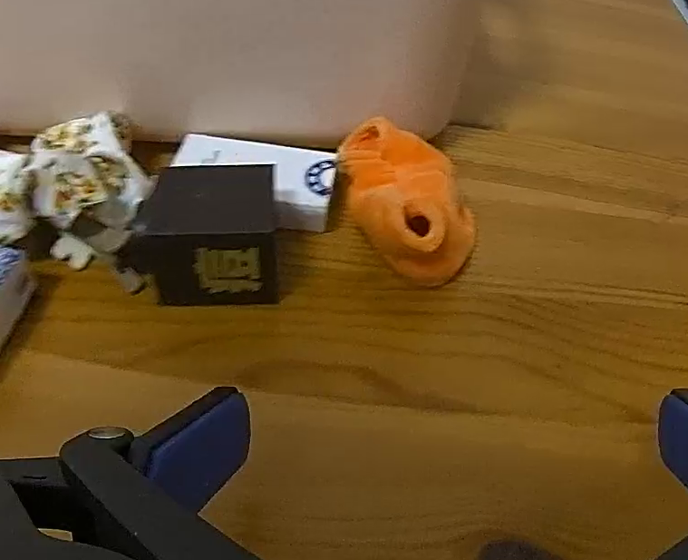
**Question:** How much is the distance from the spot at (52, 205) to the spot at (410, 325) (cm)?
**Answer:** 12.4

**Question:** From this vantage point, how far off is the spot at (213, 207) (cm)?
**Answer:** 20.2

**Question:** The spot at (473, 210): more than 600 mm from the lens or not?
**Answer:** no

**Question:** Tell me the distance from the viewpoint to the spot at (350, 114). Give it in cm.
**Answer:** 24.5

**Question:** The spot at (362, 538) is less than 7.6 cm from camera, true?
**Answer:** no

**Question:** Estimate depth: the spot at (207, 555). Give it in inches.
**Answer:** 2.7

